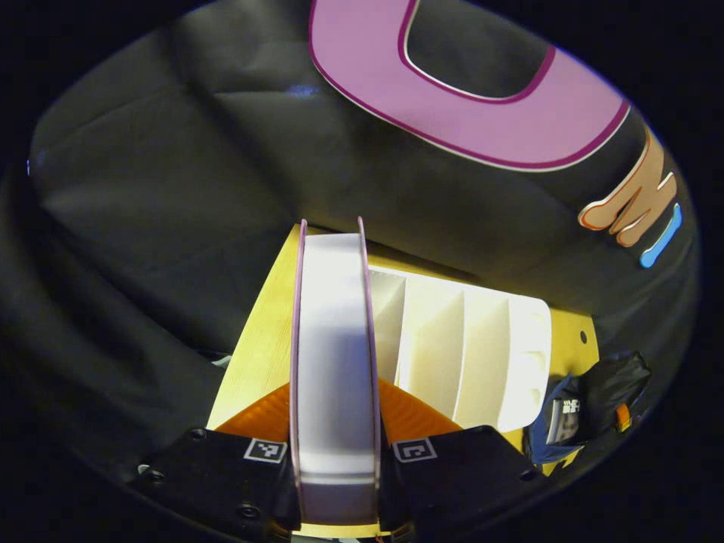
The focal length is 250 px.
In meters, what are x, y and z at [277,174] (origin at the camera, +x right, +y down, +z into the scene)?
(-0.112, -0.151, 0.290)

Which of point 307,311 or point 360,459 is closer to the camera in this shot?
point 360,459

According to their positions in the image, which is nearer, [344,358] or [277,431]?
[277,431]

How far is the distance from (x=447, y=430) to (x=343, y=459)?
4.8 cm

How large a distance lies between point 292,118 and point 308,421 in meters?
0.297

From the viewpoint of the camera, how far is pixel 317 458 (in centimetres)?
7.5

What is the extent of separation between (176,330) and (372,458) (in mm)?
544

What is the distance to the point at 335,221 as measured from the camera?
1.223 feet

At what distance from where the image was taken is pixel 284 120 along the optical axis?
0.686 ft

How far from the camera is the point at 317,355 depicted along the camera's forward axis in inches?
4.19

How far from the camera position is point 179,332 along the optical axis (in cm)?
41.7

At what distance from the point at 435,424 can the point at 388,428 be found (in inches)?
0.86

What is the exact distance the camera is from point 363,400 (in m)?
0.093

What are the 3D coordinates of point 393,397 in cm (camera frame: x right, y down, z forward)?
(1.8, 7.3, 10.8)

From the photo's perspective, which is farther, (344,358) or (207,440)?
(344,358)

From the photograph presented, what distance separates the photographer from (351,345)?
0.362 feet

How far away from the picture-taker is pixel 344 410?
90 millimetres

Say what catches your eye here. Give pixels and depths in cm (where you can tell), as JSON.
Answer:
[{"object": "white bookshelf", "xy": [467, 354]}, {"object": "thick book", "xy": [335, 362], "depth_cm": 10.4}]
